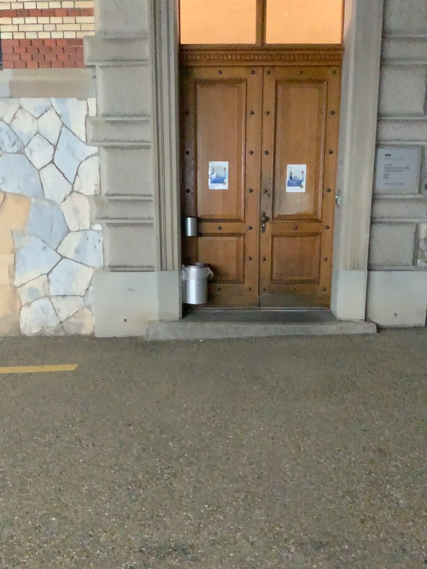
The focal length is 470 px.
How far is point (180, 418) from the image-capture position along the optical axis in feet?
10.8

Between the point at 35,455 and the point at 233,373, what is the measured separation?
174 centimetres

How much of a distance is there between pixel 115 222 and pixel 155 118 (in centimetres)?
114

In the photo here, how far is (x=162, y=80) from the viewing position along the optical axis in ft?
15.2

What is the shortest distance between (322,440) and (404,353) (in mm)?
1756

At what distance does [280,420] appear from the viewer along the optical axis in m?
3.22

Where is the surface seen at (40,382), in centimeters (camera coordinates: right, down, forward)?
(-146, 88, 398)

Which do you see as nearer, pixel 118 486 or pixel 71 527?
pixel 71 527

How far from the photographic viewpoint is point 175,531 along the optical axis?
7.29ft

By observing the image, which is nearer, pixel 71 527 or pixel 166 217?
pixel 71 527

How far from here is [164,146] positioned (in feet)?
15.6

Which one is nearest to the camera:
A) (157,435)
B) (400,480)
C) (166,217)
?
(400,480)

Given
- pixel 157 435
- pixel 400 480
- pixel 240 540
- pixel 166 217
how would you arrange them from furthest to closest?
pixel 166 217
pixel 157 435
pixel 400 480
pixel 240 540

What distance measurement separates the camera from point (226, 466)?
2.71 m

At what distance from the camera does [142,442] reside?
9.85ft

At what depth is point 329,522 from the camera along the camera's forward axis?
2.25 m

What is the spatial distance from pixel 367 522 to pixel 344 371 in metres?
1.83

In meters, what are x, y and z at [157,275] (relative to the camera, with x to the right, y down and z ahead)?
(-0.58, -0.03, 4.98)

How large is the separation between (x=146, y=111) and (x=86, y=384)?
2.77 m

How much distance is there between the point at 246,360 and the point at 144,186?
6.68 ft

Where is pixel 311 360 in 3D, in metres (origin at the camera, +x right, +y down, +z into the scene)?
(0.89, 0.74, 4.28)

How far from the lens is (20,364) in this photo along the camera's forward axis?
436cm

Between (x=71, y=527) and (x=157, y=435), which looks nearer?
(x=71, y=527)
